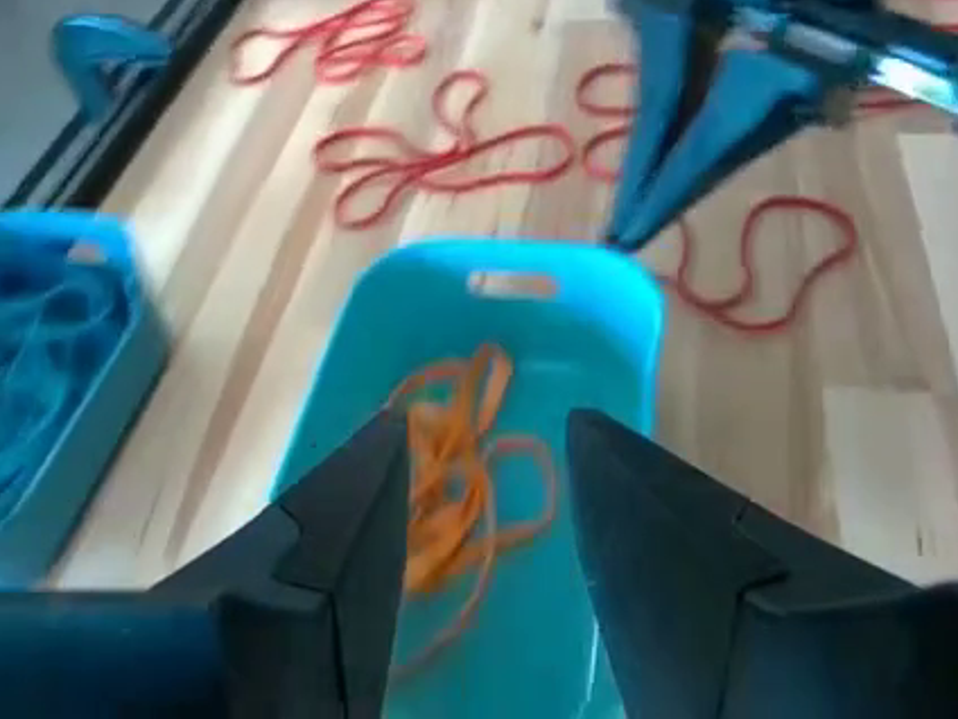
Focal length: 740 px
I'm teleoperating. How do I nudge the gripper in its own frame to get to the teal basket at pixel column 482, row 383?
0.9 centimeters right, 6.2 centimeters down, 15.4 centimeters forward
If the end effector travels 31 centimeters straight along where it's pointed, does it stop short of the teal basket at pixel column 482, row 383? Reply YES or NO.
NO
